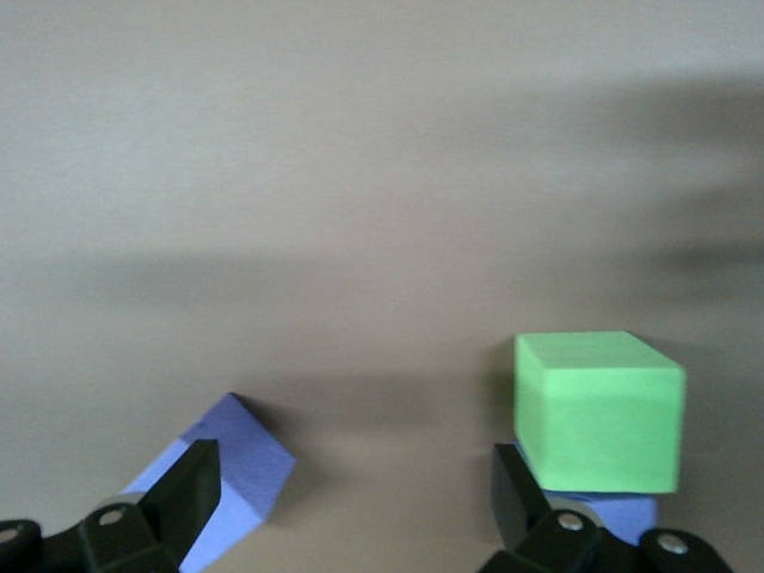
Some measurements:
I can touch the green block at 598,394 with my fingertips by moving one hundred five millimetres right, thirteen millimetres up and forty-two millimetres forward.
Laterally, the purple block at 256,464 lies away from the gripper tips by sixty-two millimetres left.
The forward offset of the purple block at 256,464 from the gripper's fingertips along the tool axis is eighty-eight millimetres.
